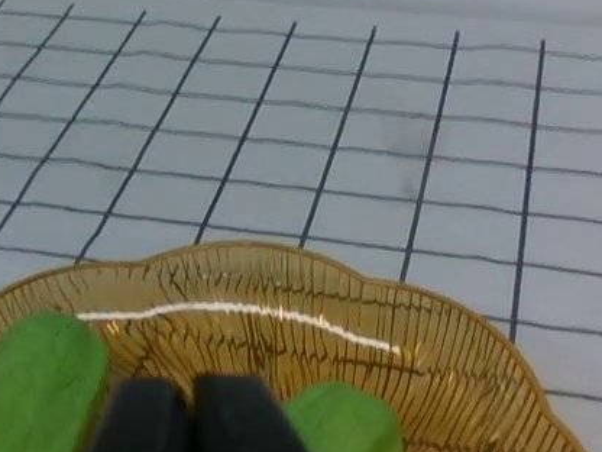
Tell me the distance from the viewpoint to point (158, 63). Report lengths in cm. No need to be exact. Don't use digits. Seventy-five centimetres.
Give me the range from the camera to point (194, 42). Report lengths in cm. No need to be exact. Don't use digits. Seventy-seven centimetres.
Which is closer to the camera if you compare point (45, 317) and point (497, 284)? Point (45, 317).
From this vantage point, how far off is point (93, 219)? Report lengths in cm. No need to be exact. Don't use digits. Sixty-three centimetres.
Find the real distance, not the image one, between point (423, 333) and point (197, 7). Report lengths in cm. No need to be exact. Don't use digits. Thirty-six centimetres.
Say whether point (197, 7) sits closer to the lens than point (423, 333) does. No.
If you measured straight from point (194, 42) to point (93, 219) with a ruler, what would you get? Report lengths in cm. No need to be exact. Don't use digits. Nineteen centimetres.
